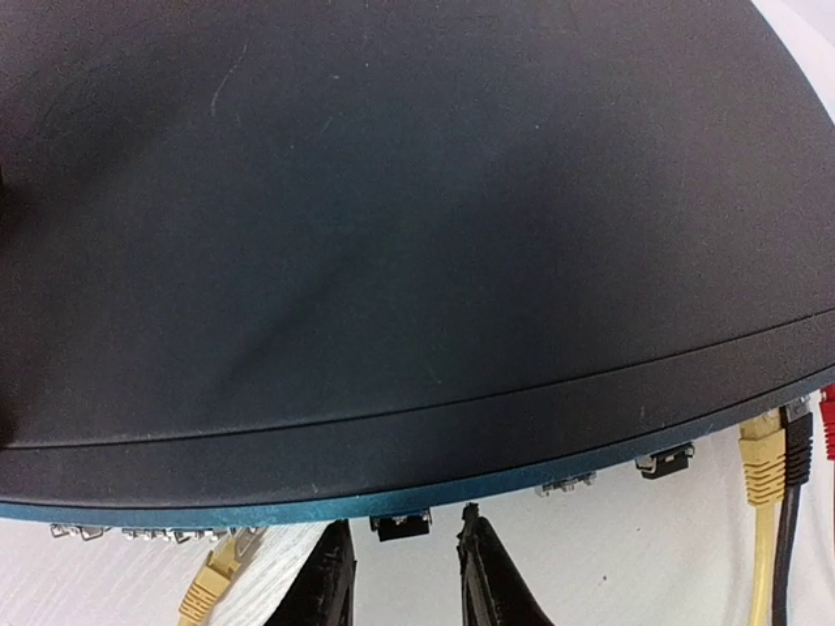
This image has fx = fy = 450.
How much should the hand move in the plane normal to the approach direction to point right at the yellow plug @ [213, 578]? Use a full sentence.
Aiming the tool tip at the yellow plug @ [213, 578] without moving forward requires 2.2 in left and 1.1 in down.
